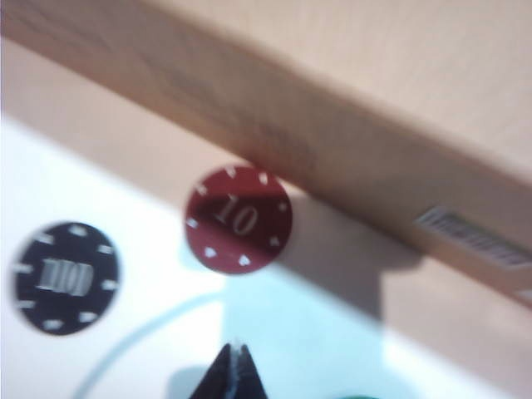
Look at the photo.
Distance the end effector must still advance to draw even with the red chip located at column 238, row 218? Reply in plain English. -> Moving straight along its axis, the tool tip reaches the level of the red chip located at column 238, row 218 after 4.7 cm.
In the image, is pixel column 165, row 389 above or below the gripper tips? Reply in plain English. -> Pixel column 165, row 389 appears below the gripper tips in the image.
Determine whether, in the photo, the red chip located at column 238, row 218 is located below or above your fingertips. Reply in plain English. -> The red chip located at column 238, row 218 appears above the fingertips in the photo.
